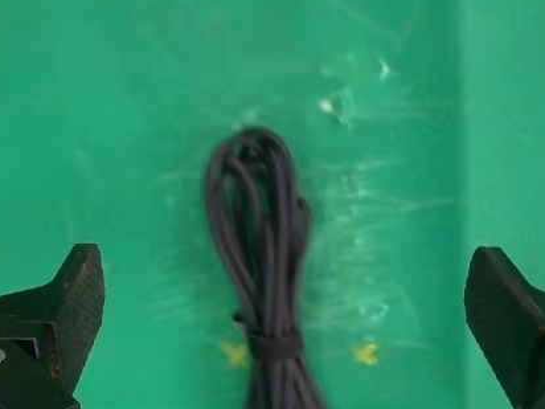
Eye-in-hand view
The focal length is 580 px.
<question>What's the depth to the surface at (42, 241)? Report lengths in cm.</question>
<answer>27.7</answer>
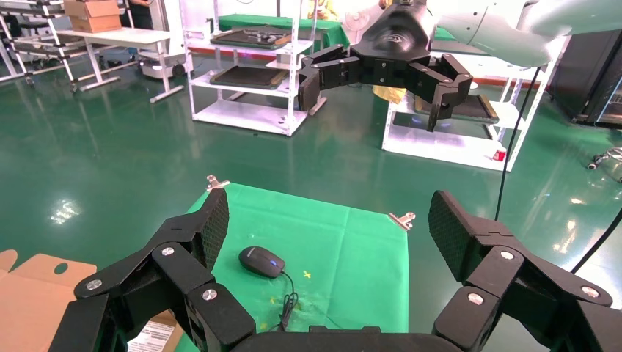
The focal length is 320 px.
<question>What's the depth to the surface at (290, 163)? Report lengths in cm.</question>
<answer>217.7</answer>
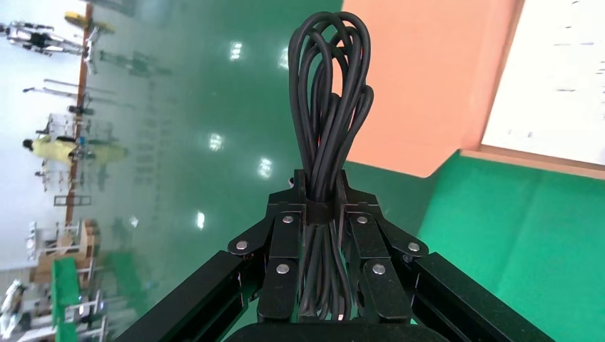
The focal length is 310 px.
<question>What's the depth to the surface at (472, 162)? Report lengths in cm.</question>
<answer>39.7</answer>
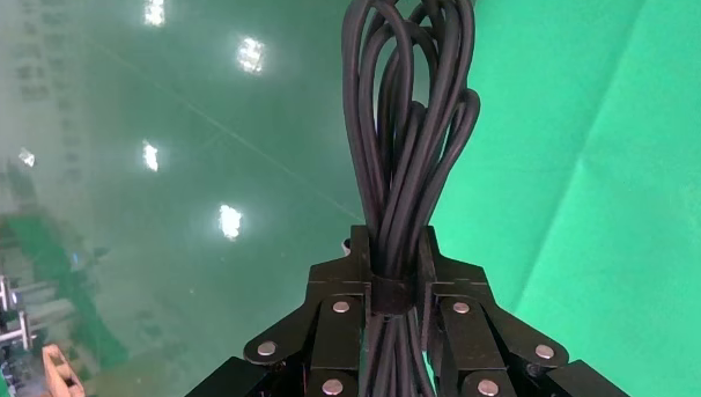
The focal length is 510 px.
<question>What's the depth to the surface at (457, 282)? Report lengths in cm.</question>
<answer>13.3</answer>
